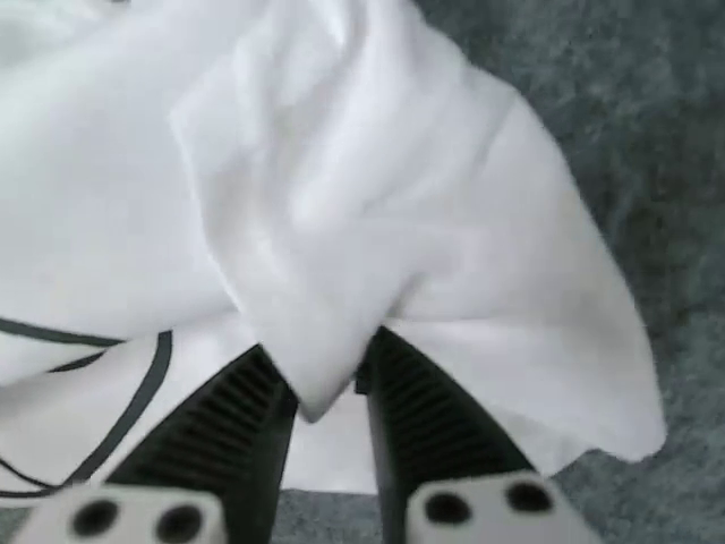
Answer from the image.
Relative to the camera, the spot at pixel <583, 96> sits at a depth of 11.2 centimeters.
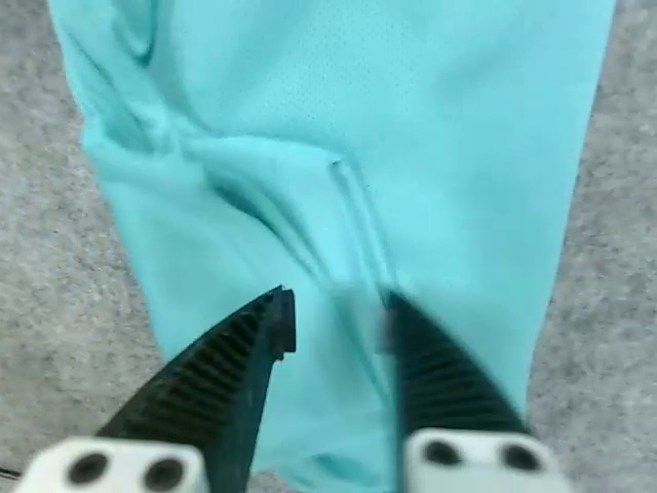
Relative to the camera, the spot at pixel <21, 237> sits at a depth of 16.8 centimeters.
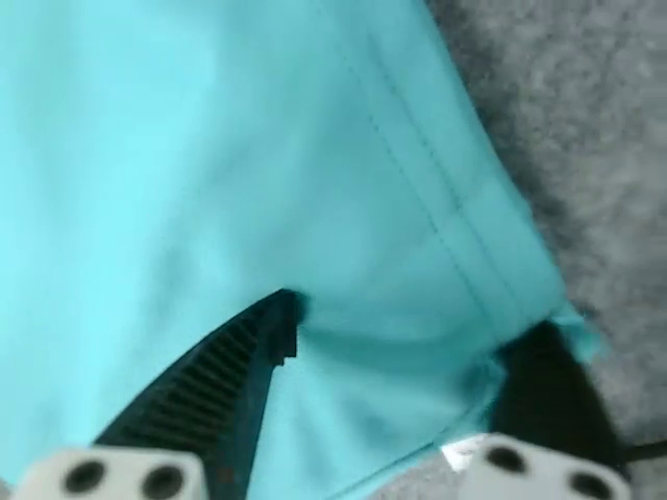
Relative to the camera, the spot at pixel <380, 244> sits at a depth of 11.2 centimeters.
